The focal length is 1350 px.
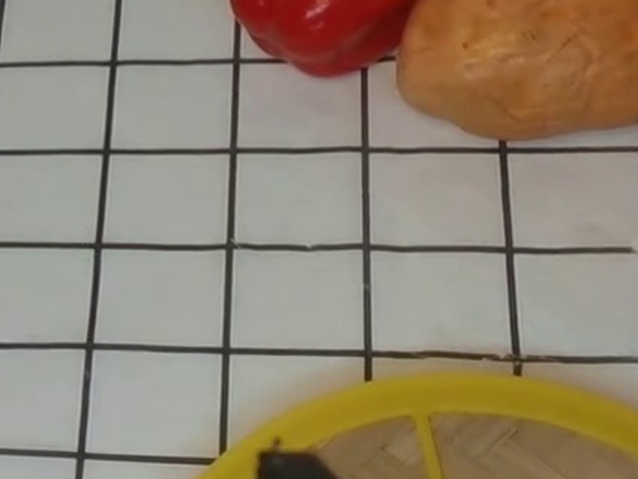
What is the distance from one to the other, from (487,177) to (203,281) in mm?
107

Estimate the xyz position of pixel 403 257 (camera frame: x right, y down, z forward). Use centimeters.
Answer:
(2.9, 0.6, 48.4)

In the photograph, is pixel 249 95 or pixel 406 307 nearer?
pixel 406 307

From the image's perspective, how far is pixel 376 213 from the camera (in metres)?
0.49

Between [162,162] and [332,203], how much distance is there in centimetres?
6.4

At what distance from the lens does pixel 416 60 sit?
18.62 inches

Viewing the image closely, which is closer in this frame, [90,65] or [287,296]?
[287,296]

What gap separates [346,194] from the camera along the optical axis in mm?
496

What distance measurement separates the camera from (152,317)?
1.557 ft

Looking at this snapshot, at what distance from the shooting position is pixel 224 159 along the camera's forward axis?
0.50 metres

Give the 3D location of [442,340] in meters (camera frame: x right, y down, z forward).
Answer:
(0.040, 0.034, 0.471)

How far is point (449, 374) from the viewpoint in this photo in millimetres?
451

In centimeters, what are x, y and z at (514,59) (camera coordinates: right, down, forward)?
(6.2, -5.9, 45.8)

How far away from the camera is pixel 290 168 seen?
50.1 centimetres

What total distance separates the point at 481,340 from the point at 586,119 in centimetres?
8.1

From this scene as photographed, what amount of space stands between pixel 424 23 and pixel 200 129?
0.305ft

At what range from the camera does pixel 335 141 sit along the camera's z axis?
0.51m

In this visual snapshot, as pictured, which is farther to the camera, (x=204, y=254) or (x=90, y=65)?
(x=90, y=65)

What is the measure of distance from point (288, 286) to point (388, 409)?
6.1 cm

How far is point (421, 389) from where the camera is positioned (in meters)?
0.45

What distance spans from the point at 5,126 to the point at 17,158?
0.050ft
